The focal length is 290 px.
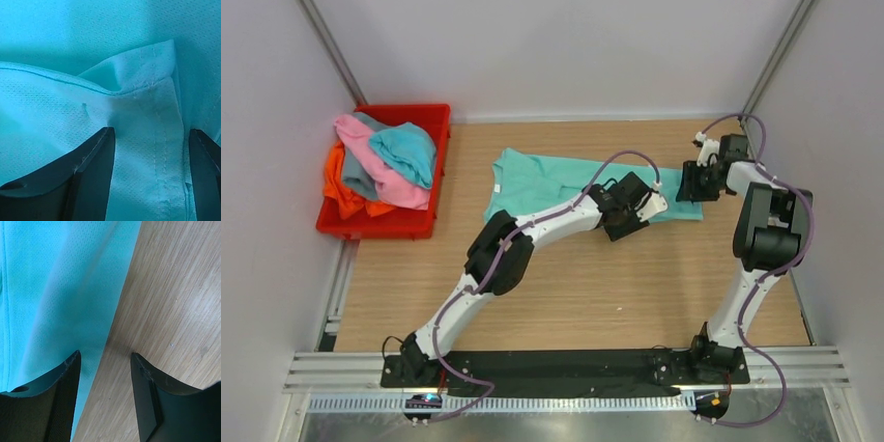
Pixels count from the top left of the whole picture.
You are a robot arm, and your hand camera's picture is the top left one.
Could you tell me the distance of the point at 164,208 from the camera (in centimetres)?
15.5

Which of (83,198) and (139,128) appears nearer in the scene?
(83,198)

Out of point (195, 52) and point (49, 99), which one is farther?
point (49, 99)

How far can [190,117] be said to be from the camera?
0.143 metres

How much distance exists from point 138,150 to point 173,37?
0.195 feet

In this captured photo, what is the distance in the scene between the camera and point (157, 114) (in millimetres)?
144

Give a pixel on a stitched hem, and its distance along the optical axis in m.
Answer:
[159,108], 0.142 m

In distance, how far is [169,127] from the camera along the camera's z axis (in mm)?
144

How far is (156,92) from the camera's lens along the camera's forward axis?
0.139m

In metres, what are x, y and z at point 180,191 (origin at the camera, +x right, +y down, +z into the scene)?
(0.037, 0.042, 0.150)

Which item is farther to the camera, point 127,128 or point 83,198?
point 127,128

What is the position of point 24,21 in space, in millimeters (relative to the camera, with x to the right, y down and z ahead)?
(-46, -48, 163)

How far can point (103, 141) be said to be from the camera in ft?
0.407

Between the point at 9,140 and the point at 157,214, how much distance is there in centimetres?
9.8

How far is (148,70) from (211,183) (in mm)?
68

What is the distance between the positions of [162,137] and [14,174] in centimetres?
9.7

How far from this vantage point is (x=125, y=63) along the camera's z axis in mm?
143

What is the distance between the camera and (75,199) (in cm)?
8.3
